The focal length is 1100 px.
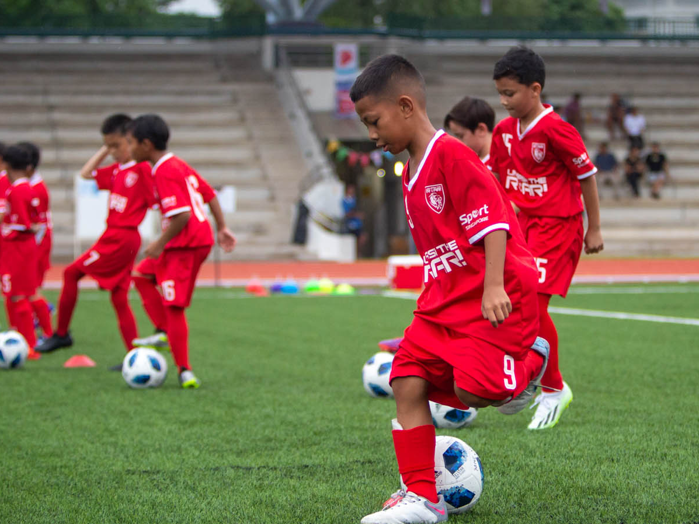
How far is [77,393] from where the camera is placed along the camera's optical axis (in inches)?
306

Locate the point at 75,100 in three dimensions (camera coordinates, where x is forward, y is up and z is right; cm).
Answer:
(3084, 443, -748)

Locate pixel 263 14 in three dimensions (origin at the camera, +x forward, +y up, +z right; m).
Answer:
(33.42, 7.44, -2.57)

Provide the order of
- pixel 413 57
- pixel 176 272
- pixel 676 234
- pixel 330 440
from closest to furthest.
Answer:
pixel 330 440 < pixel 176 272 < pixel 676 234 < pixel 413 57

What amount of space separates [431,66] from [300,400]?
27.0 metres

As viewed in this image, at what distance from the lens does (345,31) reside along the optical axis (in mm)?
32647

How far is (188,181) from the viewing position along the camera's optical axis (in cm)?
787

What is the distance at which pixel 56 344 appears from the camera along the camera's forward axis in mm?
9681

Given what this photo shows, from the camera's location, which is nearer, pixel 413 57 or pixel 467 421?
pixel 467 421

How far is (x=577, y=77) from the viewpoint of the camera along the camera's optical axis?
33089 mm

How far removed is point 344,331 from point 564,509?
779 cm

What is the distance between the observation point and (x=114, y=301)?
915 cm

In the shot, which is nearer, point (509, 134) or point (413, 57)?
point (509, 134)

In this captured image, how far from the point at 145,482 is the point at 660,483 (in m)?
2.20

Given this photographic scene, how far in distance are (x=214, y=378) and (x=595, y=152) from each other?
23024mm

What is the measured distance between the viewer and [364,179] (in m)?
32.8

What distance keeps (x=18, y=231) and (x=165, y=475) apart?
5.40 meters

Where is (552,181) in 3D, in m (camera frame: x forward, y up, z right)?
(6.54, 0.48, 1.22)

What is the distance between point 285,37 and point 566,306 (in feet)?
66.8

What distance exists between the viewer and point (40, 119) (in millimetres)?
29792

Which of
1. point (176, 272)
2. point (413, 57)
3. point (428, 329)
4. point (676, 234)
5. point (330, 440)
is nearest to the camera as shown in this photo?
point (428, 329)

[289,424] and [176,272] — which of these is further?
[176,272]

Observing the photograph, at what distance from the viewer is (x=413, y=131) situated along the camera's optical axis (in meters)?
4.04
